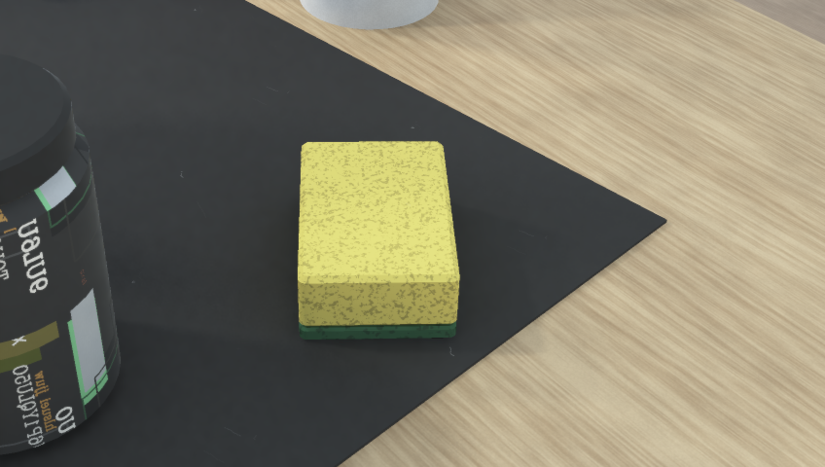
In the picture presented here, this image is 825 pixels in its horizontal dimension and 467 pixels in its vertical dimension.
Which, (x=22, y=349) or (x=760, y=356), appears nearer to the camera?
(x=22, y=349)

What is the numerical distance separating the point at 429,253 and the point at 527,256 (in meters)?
0.063

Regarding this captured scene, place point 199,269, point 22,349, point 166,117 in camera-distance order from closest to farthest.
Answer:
point 22,349, point 199,269, point 166,117

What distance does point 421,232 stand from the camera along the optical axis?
1.564 ft

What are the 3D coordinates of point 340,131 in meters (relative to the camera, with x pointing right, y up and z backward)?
(-0.033, 0.047, -0.583)

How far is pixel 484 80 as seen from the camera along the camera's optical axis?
0.626m

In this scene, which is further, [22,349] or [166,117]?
[166,117]

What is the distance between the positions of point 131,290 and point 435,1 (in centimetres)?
26.8

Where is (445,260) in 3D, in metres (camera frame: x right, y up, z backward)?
(0.012, -0.010, -0.464)

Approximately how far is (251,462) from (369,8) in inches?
11.93

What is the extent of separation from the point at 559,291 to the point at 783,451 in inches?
4.20

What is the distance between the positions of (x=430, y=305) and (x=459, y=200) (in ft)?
0.298

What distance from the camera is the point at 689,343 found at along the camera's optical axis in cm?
47.9

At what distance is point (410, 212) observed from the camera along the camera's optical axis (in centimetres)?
48.6

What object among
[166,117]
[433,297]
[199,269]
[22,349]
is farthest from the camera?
[166,117]

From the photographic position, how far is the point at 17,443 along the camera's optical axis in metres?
0.414

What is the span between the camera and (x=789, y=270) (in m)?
0.515

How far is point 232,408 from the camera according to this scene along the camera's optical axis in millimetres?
443

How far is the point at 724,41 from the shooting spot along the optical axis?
664mm

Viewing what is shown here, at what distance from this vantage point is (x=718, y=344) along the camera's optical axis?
0.479 meters

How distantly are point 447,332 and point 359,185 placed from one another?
0.231ft

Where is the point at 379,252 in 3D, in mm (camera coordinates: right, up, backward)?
(-12, -7, -466)

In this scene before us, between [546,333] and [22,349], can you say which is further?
[546,333]
